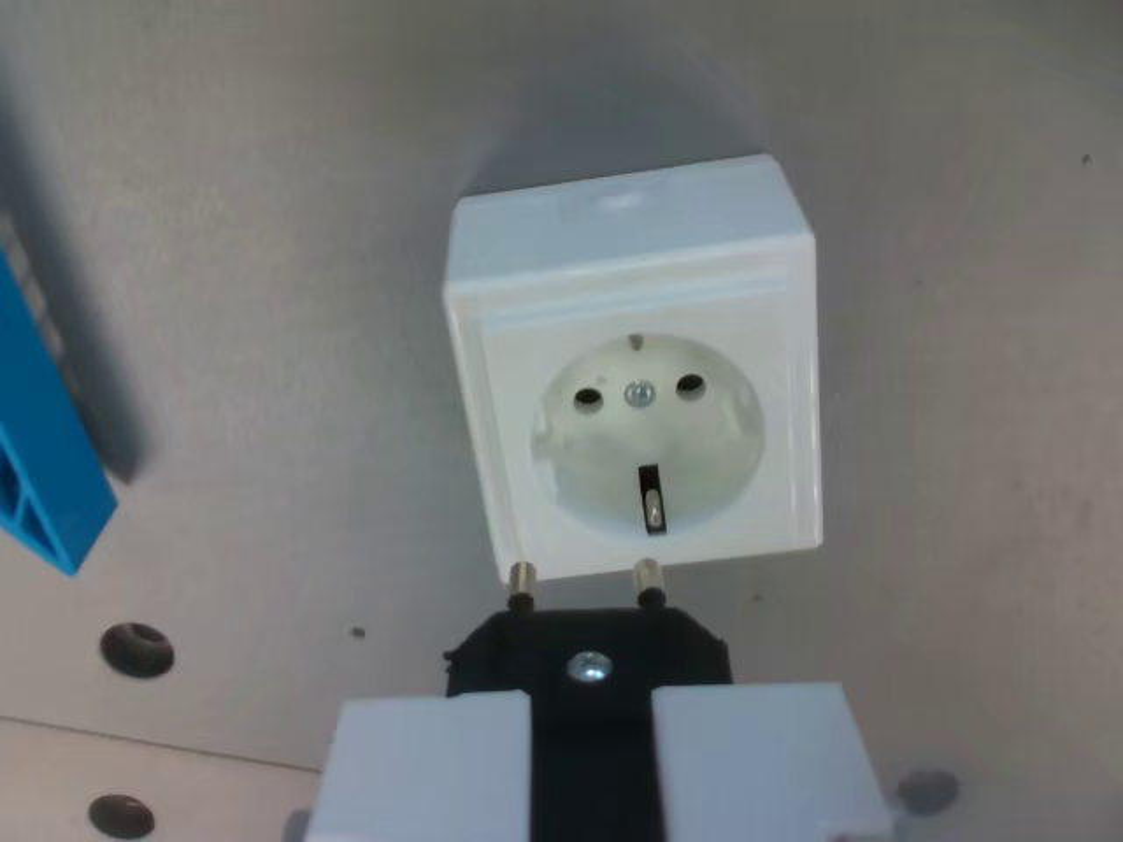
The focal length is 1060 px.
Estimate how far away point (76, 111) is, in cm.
20.4
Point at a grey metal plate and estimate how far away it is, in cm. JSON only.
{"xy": [232, 176], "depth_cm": 21.0}
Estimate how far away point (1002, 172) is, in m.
0.213
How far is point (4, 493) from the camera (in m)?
0.210
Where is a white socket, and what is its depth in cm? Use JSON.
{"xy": [634, 311], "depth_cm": 17.2}
